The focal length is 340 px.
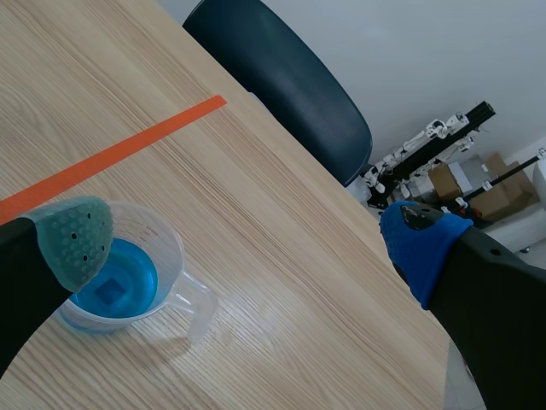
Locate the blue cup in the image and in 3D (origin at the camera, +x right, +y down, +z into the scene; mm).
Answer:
[119, 286], at (-139, 73, 290)

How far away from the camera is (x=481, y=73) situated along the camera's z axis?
1.435 meters

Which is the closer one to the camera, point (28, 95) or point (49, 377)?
point (49, 377)

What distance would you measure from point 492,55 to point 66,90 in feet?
5.150

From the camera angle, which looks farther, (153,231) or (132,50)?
(132,50)

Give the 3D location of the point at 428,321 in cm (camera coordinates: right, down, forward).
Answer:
(24.0, 18.9, 52.8)

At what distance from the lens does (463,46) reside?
1.305 metres

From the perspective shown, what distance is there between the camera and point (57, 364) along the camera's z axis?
10.06 inches

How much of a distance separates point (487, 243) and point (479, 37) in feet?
5.071

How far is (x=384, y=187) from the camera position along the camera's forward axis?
1888 millimetres

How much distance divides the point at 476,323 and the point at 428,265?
0.019 meters

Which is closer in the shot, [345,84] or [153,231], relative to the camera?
[153,231]

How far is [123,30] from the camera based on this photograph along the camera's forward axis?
18.67 inches

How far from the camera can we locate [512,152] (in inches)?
78.30

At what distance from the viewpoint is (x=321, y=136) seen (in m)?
0.598

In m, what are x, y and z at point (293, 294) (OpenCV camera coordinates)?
(0.018, 0.112, 0.411)

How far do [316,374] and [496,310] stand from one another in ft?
1.130

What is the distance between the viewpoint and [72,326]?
10.70 inches
